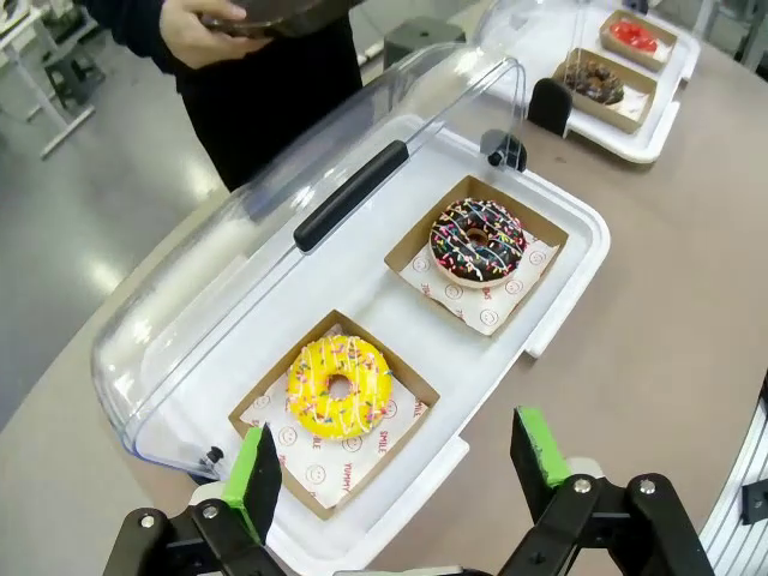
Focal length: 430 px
Prompt: The yellow donut near x=337, y=419 vs the chocolate sprinkle donut near x=478, y=243, which is nearer the lens?
Response: The yellow donut near x=337, y=419 and the chocolate sprinkle donut near x=478, y=243 differ in depth, and the closer of them is the yellow donut.

Prompt: What gripper opening do I need for the yellow donut near x=337, y=419?
Response: In reality, the yellow donut near x=337, y=419 is 91 mm wide.

Prompt: the chocolate sprinkle donut near x=478, y=243 how wide
Response: From the image, the width of the chocolate sprinkle donut near x=478, y=243 is estimated at 89 mm.

